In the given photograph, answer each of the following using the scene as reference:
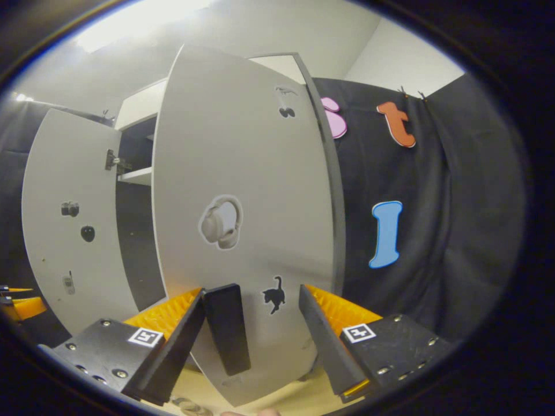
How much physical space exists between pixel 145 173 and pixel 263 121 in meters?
0.355

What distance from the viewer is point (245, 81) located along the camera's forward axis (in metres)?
0.196

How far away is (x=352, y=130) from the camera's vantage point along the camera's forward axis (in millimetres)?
693

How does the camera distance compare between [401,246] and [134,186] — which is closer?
[134,186]

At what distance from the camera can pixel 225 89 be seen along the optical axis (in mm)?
173

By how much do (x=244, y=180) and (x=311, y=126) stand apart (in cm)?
18.9

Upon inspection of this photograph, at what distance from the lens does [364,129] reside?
2.265 ft

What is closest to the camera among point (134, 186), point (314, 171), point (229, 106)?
point (229, 106)

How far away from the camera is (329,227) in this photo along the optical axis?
0.970ft

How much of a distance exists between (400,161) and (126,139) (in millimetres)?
1042

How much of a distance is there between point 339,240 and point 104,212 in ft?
1.750

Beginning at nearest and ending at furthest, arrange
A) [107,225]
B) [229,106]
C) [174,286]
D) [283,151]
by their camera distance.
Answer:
[174,286]
[229,106]
[283,151]
[107,225]

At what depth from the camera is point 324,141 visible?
0.307 m

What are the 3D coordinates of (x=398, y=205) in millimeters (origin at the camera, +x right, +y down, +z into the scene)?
(540, -14, 701)

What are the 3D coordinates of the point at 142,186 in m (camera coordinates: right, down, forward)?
(-0.414, -0.081, 0.463)

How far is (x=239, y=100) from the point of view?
0.186 m

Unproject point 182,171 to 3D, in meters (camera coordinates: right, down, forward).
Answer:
(-0.078, -0.036, 0.138)

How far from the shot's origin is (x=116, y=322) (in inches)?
2.09

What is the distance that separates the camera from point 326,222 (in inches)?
11.41

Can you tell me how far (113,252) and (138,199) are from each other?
7.92 inches

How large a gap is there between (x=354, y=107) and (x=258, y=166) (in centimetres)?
78.1

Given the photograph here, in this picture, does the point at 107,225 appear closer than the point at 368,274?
Yes

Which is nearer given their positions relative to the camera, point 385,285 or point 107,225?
point 107,225
